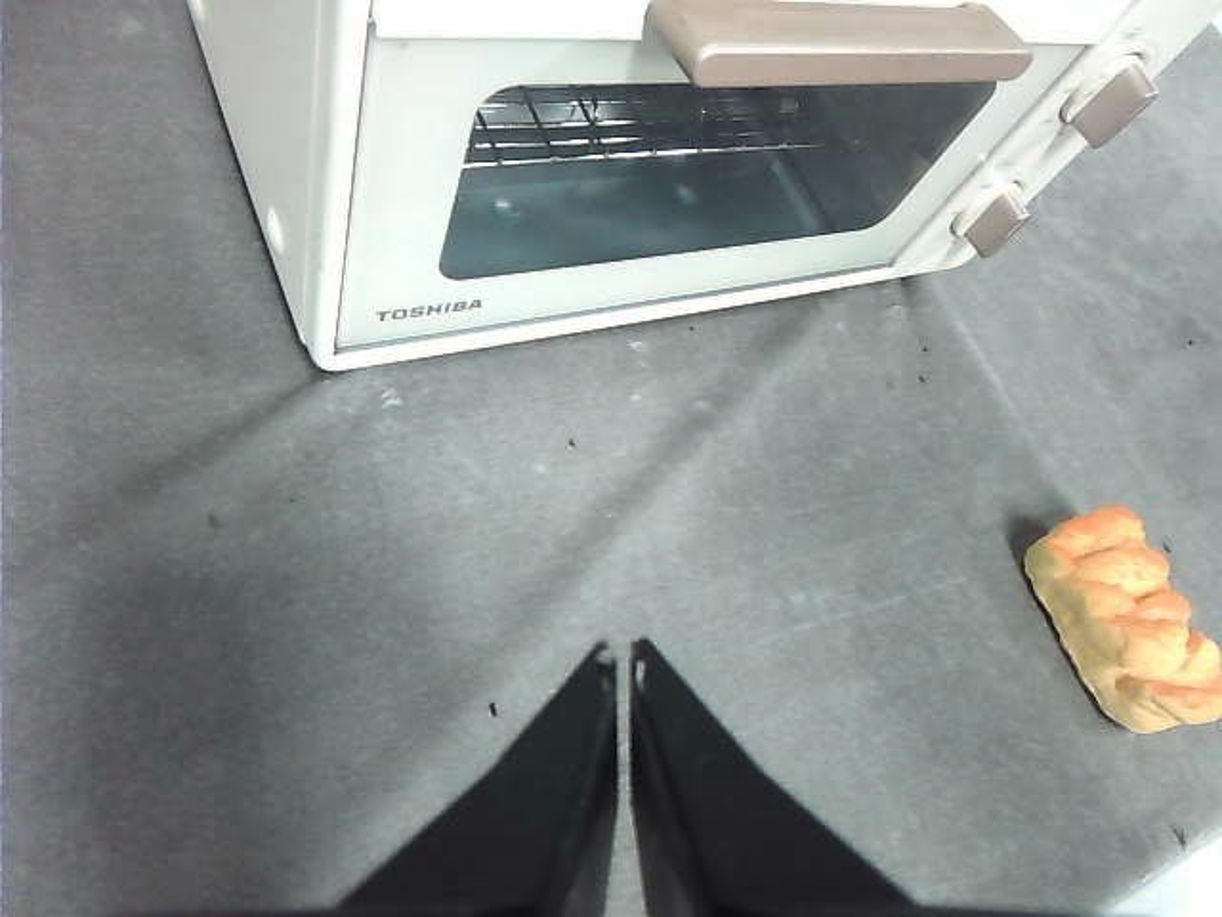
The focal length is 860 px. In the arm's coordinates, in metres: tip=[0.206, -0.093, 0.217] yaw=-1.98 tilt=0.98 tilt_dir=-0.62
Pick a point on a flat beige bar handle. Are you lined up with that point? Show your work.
Flat beige bar handle: pixel (839, 35)
Going straight down, the gripper lands at: (449, 862)
Gap right in the picture ≈ 0.063 m
Gap up in the picture ≈ 0.187 m
Picture right, in the arm's axes = (cos(yaw), sin(yaw)) = (cos(-1.98), sin(-1.98)) = (-0.398, -0.917)
Picture up, in the arm's axes = (-sin(yaw), cos(yaw)) = (0.917, -0.398)
Move = gap right × picture right + gap up × picture up = 0.063 × (-0.398, -0.917) + 0.187 × (0.917, -0.398) = (0.146, -0.132) m
Goal = tip + move = (0.206, -0.093) + (0.146, -0.132) = (0.352, -0.225) m
Distance to move = √(0.146² + (-0.132)²) = 0.197 m
Lined up (within 0.02 m)? 0.197 ≥ 0.02, so no
